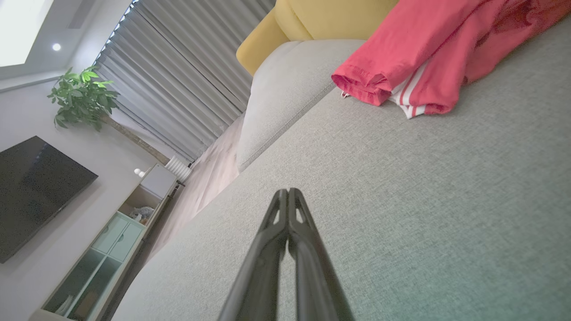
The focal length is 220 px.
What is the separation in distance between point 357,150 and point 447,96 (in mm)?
87

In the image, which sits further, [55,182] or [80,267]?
[55,182]

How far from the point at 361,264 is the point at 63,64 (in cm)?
467.6

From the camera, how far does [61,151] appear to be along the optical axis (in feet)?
7.877

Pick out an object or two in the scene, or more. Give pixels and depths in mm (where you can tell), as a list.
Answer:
- cabinet [116, 241]: 1983 mm
- plant [82, 95]: 2659 mm
- TV [36, 187]

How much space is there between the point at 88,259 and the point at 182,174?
1.731 meters

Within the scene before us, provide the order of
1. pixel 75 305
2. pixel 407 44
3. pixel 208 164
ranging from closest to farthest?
pixel 407 44 → pixel 75 305 → pixel 208 164

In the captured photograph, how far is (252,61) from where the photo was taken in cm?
260.9

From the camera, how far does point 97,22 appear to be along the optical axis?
2.901 metres

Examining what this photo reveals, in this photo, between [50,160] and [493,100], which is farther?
[50,160]

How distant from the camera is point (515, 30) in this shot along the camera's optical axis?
0.166 meters

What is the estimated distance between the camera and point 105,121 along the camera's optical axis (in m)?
2.980

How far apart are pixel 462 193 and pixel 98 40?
14.720ft

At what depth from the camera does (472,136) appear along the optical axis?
6.17 inches

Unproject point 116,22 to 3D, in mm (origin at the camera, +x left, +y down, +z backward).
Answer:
(2361, -2168, -2926)

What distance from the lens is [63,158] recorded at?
2288 mm

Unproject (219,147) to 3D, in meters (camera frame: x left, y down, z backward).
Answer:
(0.957, -0.438, -3.151)

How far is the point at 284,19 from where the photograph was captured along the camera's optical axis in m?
1.762
